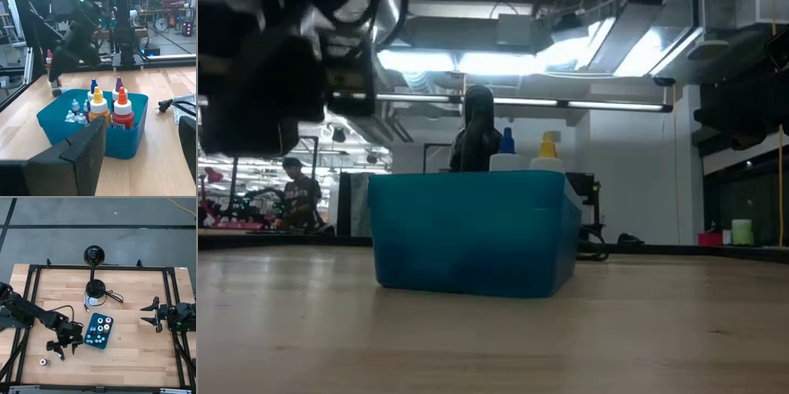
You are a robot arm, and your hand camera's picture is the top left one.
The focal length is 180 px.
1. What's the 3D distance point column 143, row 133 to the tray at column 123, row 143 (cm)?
Approximately 9.4 cm.
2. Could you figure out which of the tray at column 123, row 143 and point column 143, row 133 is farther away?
Point column 143, row 133.
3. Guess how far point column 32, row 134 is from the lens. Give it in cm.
Approximately 40.7 cm.
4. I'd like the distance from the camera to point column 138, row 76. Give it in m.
Approximately 0.651 m.
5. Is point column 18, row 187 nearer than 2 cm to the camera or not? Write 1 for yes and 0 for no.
0
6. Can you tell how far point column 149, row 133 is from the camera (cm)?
Approximately 35.6 cm.
